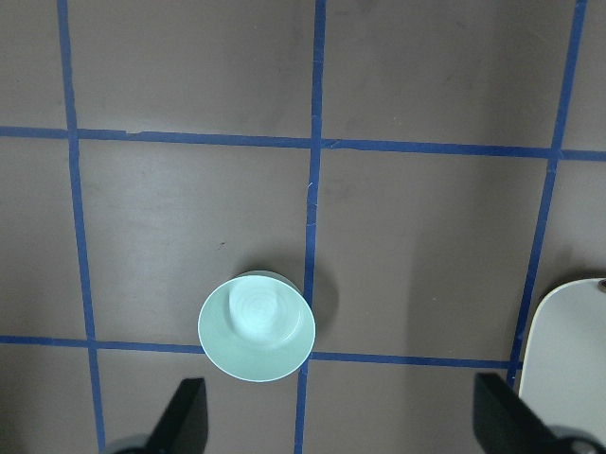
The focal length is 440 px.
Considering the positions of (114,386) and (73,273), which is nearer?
(73,273)

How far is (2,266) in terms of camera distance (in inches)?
19.01

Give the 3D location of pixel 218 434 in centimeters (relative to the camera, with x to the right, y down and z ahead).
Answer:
(-10.5, 25.2, 53.3)

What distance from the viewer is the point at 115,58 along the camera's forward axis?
0.422m

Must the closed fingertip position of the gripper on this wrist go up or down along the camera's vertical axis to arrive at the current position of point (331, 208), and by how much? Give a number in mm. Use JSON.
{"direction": "up", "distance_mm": 77}

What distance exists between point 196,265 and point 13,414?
1.018ft

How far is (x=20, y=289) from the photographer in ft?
1.606

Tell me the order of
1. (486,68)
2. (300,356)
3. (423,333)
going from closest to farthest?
(486,68) → (300,356) → (423,333)

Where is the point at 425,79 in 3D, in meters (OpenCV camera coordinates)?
(0.115, -0.140, 0.419)

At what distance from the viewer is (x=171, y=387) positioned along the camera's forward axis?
51.7 centimetres

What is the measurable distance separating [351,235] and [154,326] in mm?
244

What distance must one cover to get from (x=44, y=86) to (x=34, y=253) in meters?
0.177

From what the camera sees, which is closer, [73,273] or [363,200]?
[363,200]

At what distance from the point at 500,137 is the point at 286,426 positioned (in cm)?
40.1

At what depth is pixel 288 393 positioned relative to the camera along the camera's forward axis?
51.4 cm

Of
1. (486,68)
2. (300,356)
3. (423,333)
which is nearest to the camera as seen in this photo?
(486,68)

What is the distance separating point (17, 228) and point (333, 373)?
381 millimetres

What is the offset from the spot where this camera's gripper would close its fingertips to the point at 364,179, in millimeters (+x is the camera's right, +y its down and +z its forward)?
(48, -106, 285)

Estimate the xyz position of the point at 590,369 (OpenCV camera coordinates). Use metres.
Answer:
(0.320, 0.160, 0.490)

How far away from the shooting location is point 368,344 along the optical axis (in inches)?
19.49

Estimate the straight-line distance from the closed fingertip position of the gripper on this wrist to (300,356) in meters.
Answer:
0.307

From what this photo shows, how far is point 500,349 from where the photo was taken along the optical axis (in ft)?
1.616

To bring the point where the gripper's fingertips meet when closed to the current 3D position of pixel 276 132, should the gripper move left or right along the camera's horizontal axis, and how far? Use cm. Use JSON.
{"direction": "left", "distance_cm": 3.9}

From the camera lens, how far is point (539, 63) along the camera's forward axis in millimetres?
411

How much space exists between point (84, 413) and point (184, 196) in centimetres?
30.4

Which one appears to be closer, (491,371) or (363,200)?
(363,200)

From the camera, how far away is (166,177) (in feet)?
1.480
